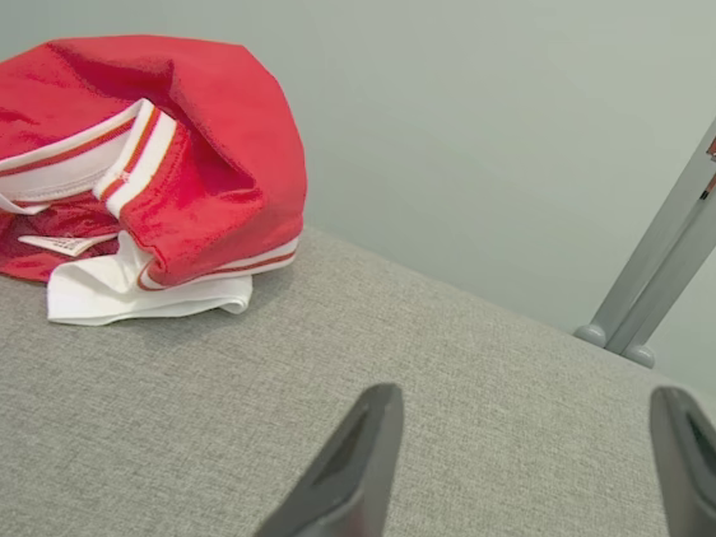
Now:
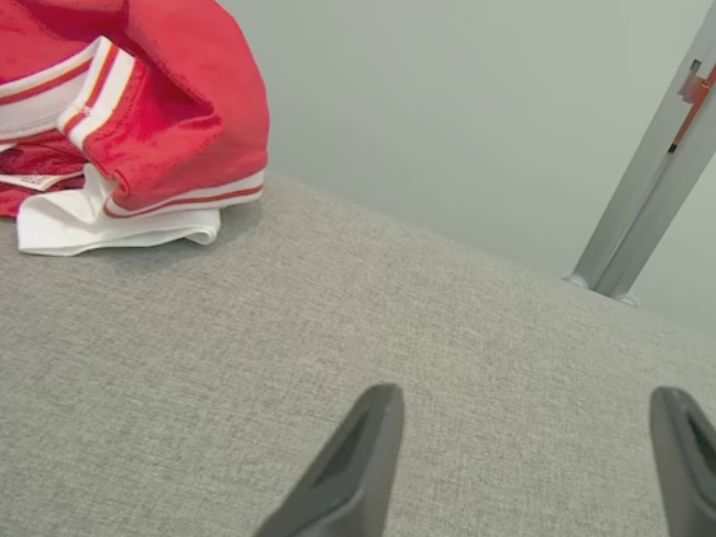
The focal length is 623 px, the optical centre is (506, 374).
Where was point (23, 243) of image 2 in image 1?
[52, 312]
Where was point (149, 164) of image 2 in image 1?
[187, 240]
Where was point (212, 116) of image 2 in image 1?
[252, 189]
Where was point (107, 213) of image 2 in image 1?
[141, 285]
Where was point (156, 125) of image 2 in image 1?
[194, 192]
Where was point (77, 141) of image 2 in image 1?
[113, 210]
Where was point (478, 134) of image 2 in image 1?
[505, 180]
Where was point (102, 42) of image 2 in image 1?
[144, 104]
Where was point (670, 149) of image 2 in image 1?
[697, 205]
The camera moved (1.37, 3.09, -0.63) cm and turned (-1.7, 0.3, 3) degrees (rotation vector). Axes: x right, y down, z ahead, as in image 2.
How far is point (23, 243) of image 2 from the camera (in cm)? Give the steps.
Match in image 1: (52, 312)
Lens distortion: too large to triangulate
Depth ≈ 24.5 cm
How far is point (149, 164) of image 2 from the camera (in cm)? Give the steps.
Match in image 1: (187, 240)
Lens distortion: small
With the camera's turn undone = (187, 240) rotated by (1.7, -0.3, -3) degrees = (174, 237)
Shift in y = 237 - 164 = 73 px
Pixels from centre = 237 - 374 = -137 px
Depth = (focal length * move down - pixels from centre * move ahead) / shift = (623 * 3.09 - (-137) * (-0.63)) / 73 = (1925.07 - 86.31) / 73 = 1838.76 / 73 = 25.2 cm
